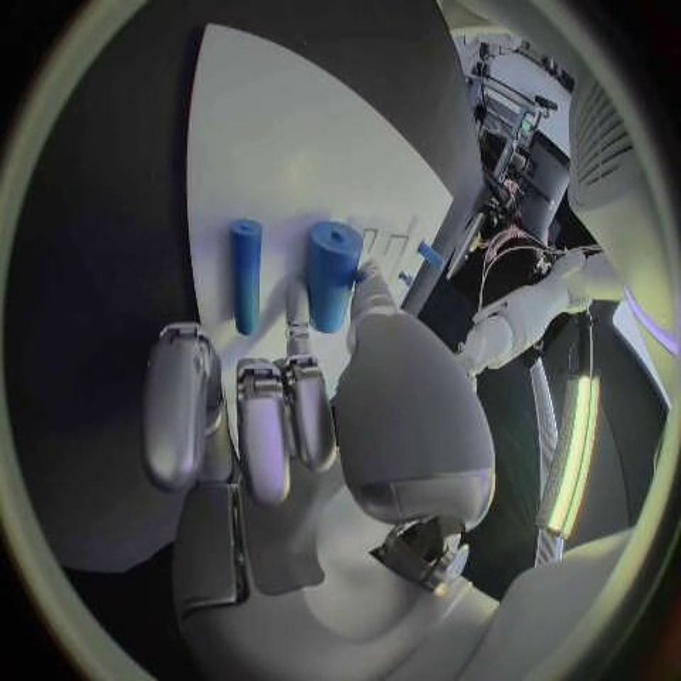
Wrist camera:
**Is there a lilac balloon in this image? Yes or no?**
no

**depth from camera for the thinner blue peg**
80 mm

